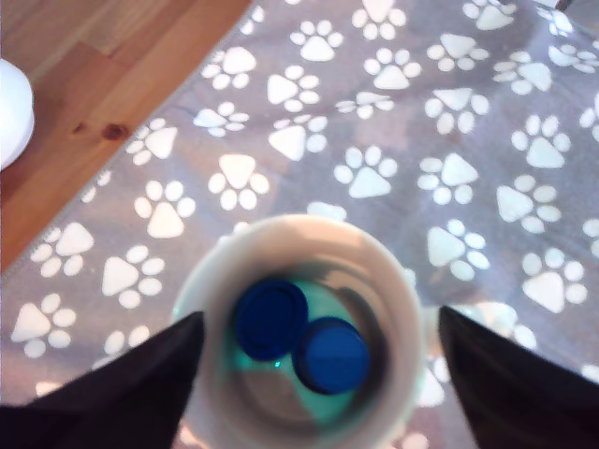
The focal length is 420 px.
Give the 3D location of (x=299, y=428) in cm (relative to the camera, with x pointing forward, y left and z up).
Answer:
(16.5, -0.1, -7.9)

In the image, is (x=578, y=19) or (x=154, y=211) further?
(x=578, y=19)

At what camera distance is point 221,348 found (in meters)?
0.16

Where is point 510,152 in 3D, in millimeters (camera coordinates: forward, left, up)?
(222, -110, 37)

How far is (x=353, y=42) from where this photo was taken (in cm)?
25.2

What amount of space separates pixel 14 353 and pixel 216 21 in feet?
0.70

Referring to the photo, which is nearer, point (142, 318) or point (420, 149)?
point (142, 318)

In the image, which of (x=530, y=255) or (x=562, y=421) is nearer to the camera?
(x=562, y=421)

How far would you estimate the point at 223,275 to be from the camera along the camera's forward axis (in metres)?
0.14

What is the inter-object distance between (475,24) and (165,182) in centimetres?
20.2

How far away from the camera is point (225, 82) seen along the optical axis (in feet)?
0.81

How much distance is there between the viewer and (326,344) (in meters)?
0.16

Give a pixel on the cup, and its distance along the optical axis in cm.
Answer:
(309, 230), 14.3 cm

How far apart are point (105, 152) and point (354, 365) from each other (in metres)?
0.17

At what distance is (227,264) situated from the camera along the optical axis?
0.14 metres

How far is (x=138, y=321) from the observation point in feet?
0.66

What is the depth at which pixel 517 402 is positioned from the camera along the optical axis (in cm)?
9.0

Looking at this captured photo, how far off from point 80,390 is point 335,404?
118mm
